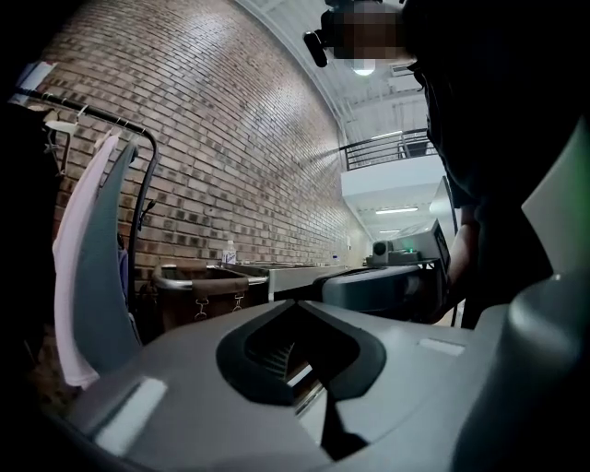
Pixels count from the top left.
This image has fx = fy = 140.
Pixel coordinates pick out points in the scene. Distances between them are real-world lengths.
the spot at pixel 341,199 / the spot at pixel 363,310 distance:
3.00 m
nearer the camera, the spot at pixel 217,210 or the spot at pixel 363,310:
the spot at pixel 363,310
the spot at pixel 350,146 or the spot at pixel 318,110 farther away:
the spot at pixel 350,146
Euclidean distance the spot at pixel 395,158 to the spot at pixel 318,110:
2.00 m
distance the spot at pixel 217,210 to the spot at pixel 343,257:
2.56 m
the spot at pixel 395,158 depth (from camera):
2.55 m
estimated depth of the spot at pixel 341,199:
2.84 m
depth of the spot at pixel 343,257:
2.76 m
